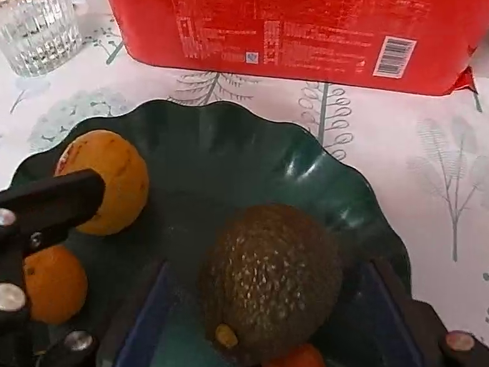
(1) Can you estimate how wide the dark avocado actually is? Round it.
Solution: I'd estimate 5cm.
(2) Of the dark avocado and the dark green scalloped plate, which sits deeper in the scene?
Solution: The dark green scalloped plate is the more distant one.
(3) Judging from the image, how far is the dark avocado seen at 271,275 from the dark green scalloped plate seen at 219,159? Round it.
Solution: Around 10cm, point to point.
